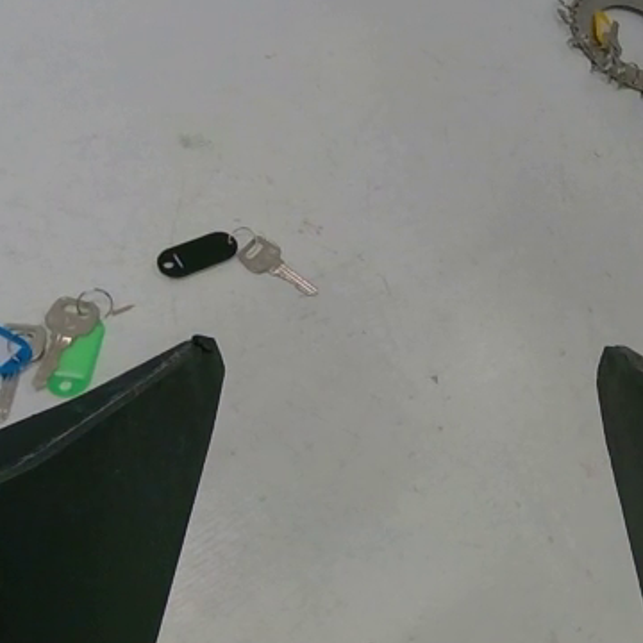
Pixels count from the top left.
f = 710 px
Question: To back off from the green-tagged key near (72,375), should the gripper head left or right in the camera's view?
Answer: Right.

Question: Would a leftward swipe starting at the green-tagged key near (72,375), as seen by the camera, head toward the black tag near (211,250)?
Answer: No.

